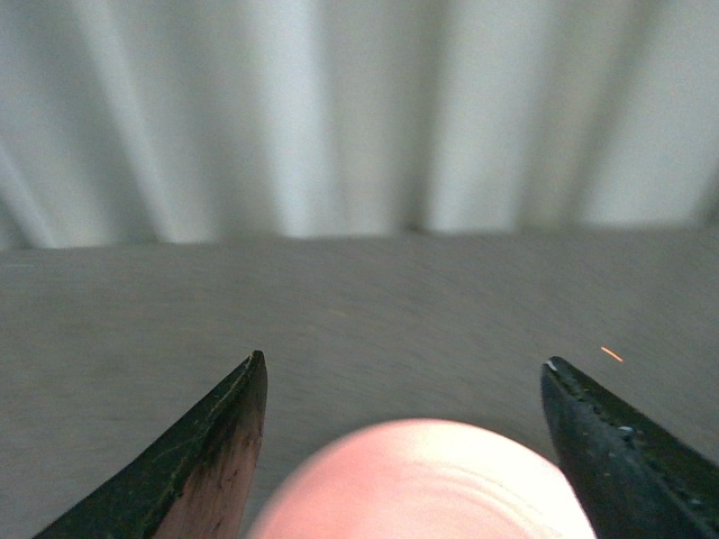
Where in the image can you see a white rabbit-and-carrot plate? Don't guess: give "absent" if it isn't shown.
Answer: absent
Give me the depth of the plate at column 421, row 483. [mm] Reply in plain English. Don't guess: give "absent" if it isn't shown.
Answer: From the lens, the plate at column 421, row 483 is about 312mm away.
